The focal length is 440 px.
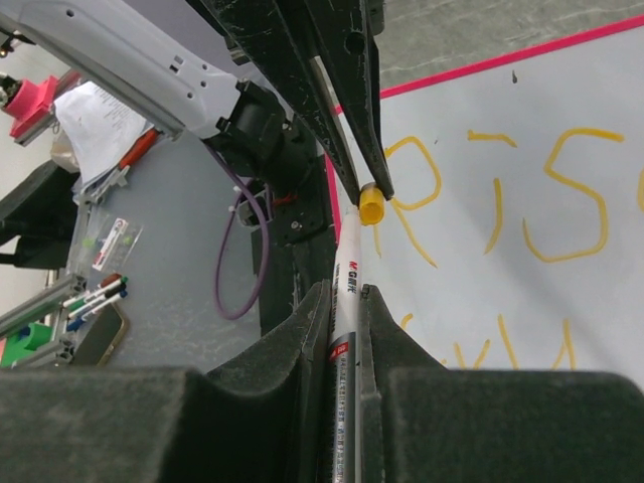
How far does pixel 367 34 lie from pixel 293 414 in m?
0.140

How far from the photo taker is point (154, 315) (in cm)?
64.9

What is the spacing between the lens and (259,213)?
1.901ft

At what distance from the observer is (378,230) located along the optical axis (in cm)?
31.8

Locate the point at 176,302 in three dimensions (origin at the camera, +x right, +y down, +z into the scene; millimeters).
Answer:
(-202, 85, 632)

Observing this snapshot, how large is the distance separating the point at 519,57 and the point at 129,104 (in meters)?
0.367

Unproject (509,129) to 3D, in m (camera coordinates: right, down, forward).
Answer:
(0.117, -0.070, 0.262)

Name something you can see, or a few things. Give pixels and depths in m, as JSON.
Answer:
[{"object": "marker", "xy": [345, 292], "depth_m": 0.142}]

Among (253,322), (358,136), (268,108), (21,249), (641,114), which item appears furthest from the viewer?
(21,249)

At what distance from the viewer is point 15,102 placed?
1.261 meters

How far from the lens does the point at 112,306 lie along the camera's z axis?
710mm

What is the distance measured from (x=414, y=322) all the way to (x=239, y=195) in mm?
398

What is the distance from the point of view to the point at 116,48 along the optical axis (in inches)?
15.77

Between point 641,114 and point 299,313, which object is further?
point 641,114

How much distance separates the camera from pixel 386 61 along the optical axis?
59.2 cm

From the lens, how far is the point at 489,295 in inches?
10.95

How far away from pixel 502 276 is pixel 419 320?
6.8 cm

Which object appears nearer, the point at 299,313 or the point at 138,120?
the point at 299,313
